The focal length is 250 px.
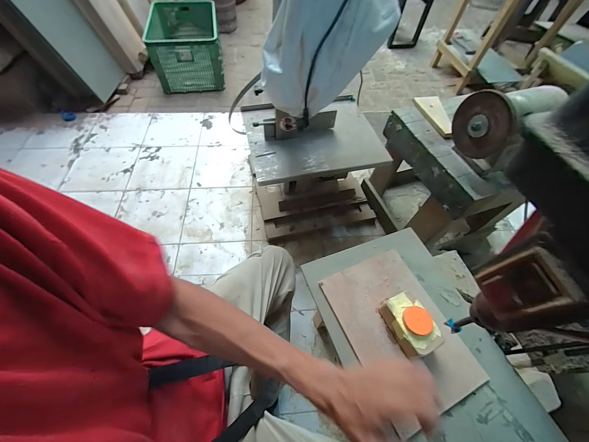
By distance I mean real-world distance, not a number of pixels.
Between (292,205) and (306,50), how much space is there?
24.82 inches

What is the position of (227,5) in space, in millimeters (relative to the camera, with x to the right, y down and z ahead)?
(-544, -1741, 2048)

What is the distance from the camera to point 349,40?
1.849 ft

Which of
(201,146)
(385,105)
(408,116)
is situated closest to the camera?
(408,116)

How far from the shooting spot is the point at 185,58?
1598 mm

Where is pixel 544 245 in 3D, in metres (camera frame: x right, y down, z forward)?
(0.132, 0.013, 0.135)

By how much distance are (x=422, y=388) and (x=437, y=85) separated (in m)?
2.17

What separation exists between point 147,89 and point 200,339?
206.2cm

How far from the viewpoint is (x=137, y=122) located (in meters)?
1.50

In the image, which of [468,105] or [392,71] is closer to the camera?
[468,105]

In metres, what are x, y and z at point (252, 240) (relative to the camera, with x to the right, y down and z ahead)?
(-0.177, 0.081, 1.077)

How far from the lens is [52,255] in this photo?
0.613 feet

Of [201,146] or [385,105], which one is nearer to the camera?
[201,146]

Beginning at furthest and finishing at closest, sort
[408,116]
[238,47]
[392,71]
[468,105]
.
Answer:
[238,47] > [392,71] > [408,116] > [468,105]

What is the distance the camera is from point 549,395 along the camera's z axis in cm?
46.8

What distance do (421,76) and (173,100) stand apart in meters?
1.83

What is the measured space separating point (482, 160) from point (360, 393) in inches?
28.00

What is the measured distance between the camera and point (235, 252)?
1038 mm

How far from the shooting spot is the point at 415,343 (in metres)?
0.35

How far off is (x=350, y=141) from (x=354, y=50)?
1.138 feet

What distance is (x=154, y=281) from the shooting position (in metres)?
0.29

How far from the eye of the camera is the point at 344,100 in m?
1.03

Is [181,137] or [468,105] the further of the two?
[181,137]
